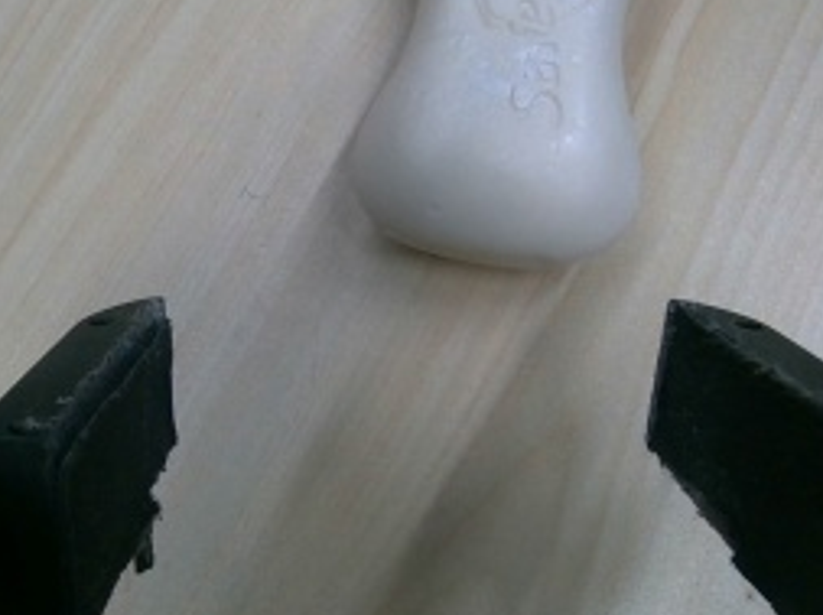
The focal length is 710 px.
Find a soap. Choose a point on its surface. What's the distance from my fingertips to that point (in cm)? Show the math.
Where the fingertips would meet: pixel (411, 346), depth ≈ 11.4 cm
Soap: pixel (525, 89), depth ≈ 11.9 cm
Ahead = object depth − fingertip depth = 11.9 − 11.4 = 0.5 cm
Right of the fingertips ≈ 2.0 cm
Down from the fingertips ≈ -4.3 cm
Distance = √(ahead² + right² + down²) = √(0.5² + 2.0² + (-4.3)²) = 4.8 cm
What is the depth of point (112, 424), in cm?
7.9
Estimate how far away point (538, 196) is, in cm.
11.8
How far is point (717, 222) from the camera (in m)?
0.143
